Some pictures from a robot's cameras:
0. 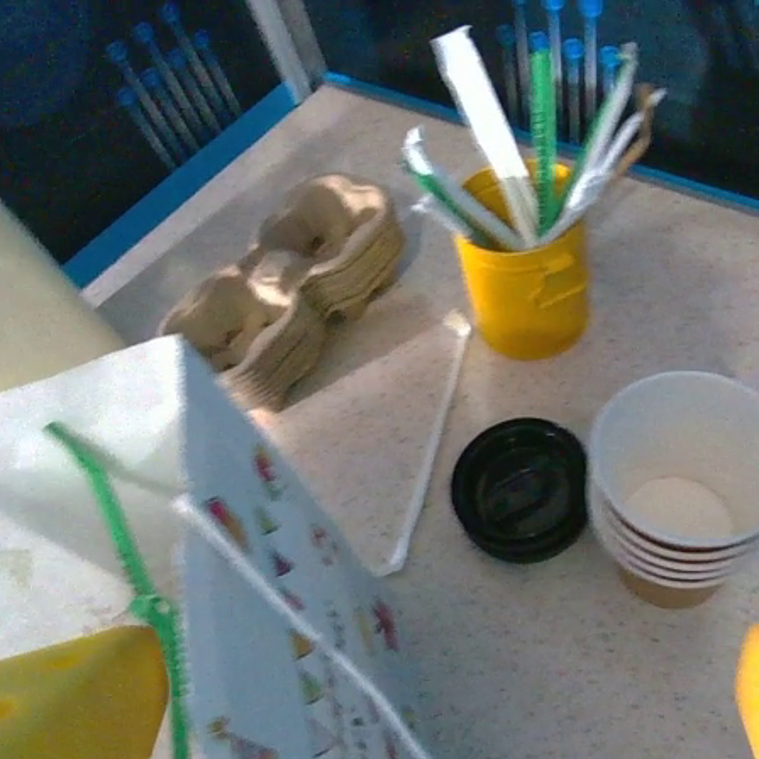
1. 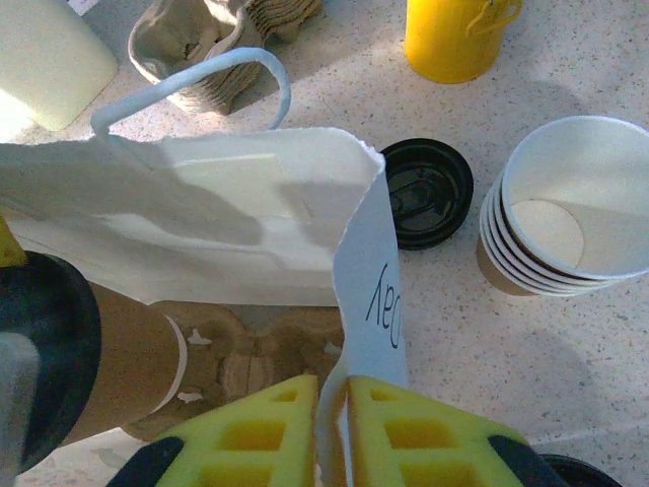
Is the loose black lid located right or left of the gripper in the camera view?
right
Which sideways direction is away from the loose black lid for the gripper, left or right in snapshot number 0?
left
